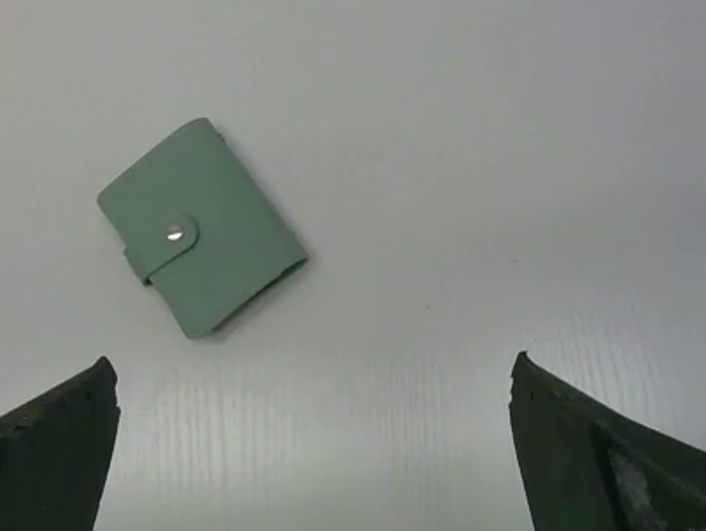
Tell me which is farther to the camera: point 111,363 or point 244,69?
point 244,69

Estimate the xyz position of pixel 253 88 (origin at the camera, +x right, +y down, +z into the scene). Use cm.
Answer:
(-5.9, -10.4, 40.8)

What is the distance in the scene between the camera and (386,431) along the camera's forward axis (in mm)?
342

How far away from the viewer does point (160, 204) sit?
378 mm

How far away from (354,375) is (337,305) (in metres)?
0.038

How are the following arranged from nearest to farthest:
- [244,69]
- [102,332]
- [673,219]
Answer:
1. [673,219]
2. [102,332]
3. [244,69]

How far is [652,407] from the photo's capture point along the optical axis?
0.327 meters

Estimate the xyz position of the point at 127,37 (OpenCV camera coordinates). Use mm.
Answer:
(-142, -142, 431)

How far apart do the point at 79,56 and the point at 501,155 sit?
0.269 metres

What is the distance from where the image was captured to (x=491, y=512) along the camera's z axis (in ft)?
1.064

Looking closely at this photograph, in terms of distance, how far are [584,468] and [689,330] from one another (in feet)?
0.863

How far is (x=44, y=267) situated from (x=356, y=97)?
0.674 feet

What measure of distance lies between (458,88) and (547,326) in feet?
0.465

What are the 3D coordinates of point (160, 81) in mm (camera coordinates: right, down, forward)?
(-117, -111, 418)

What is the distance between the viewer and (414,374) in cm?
34.8

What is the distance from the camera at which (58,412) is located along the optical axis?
11.6 centimetres

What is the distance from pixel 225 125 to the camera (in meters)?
0.404

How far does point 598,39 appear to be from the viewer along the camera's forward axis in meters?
0.385

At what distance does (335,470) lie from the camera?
0.340m

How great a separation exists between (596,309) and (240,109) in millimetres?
227

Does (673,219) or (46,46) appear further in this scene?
(46,46)

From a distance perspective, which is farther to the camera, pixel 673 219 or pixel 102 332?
pixel 102 332

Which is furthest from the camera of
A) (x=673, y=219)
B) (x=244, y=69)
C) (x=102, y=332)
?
(x=244, y=69)
